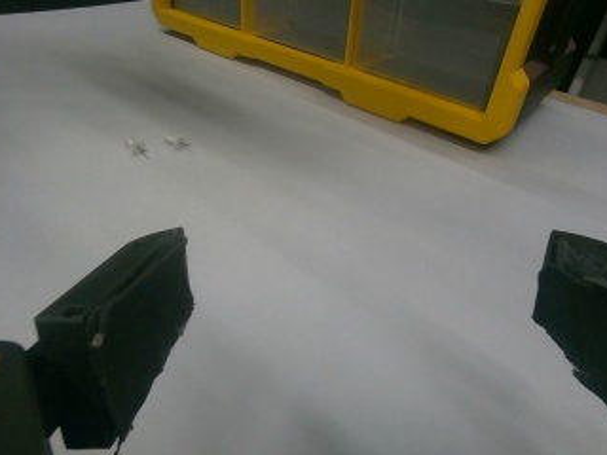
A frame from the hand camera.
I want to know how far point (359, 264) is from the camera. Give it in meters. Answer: 0.193 meters
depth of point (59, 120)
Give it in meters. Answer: 0.291 meters
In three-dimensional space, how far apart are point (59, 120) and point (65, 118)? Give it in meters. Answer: 0.004 meters
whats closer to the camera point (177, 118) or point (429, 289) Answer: Point (429, 289)
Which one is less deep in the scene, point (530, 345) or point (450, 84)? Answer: Point (530, 345)
